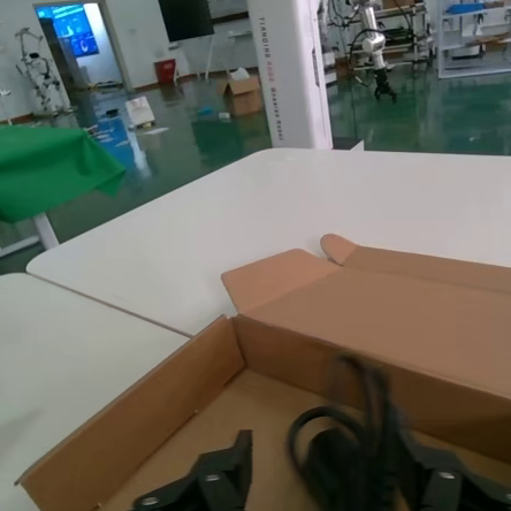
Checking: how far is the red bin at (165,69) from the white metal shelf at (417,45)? Approximately 3.262 meters.
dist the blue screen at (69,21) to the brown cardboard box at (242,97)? Approximately 2.708 meters.
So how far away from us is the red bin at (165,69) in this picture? Approximately 5.954 meters.
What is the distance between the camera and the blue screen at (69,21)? Approximately 5.380 meters.
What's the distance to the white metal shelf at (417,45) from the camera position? Approximately 5.149 meters.
